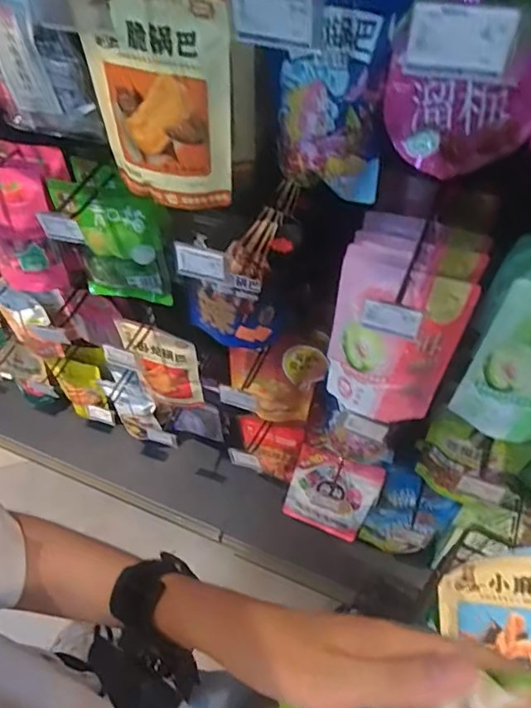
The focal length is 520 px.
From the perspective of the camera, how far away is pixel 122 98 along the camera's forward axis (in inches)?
27.19

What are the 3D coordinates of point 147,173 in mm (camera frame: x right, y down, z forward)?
(-162, -238, 739)

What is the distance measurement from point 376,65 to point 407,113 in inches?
2.19

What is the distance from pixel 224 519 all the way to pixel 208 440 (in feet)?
0.801

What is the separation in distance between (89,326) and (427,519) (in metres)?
0.911

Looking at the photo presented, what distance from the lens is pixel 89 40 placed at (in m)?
0.623

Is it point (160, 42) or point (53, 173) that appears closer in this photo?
point (160, 42)

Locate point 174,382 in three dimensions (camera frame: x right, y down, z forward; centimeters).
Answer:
(-21.0, 7.3, 118.0)

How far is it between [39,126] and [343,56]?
0.470 metres

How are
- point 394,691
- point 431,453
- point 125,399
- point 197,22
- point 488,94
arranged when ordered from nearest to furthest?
point 394,691 < point 488,94 < point 197,22 < point 431,453 < point 125,399

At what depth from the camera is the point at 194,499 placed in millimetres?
1525

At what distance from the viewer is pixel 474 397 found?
812mm

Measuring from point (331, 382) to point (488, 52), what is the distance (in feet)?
1.748

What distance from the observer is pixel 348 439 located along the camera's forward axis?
105.3 cm

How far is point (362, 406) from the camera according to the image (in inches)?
31.91

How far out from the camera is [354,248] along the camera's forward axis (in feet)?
2.394

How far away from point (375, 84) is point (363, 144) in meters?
0.069

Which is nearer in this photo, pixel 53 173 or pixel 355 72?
pixel 355 72

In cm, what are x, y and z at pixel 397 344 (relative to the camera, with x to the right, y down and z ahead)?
(18.2, -0.8, 73.9)

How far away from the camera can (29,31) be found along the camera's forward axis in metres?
0.685

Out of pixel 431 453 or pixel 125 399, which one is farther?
pixel 125 399

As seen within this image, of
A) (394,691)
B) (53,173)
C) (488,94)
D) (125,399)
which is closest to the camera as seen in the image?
(394,691)

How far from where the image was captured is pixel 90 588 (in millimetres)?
333
